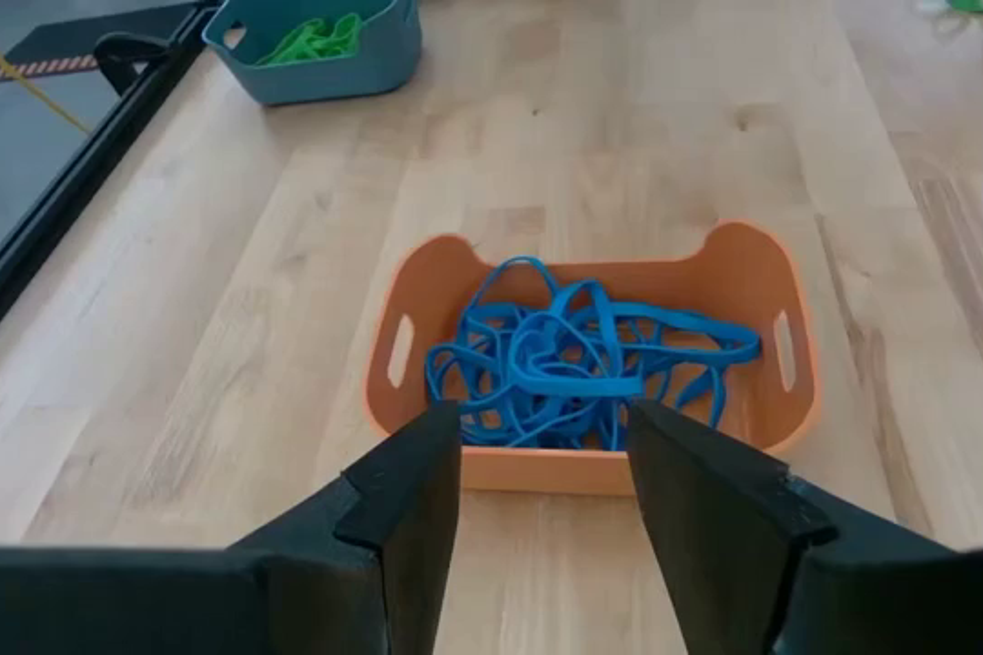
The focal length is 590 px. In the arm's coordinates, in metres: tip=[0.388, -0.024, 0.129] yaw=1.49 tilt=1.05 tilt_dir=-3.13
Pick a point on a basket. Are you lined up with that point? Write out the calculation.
Basket: at (760, 273)
Going straight down, the gripper lands at: (584, 622)
Gap right in the picture ~ 0.082 m
Gap up in the picture ~ 0.106 m
Picture right, in the arm's axes = (cos(yaw), sin(yaw)) = (cos(1.49), sin(1.49)) = (0.081, 0.997)
Picture up, in the arm's axes = (-sin(yaw), cos(yaw)) = (-0.997, 0.081)
Move = gap right * picture right + gap up * picture up = 0.082 * (0.081, 0.997) + 0.106 * (-0.997, 0.081) = (-0.099, 0.090) m
Goal = tip + move = (0.388, -0.024) + (-0.099, 0.090) = (0.289, 0.066) m
Distance to move = sqrt((-0.099)**2 + 0.090**2) = 0.134 m
Lined up (within 0.02 m)? 0.134 >= 0.02, so no
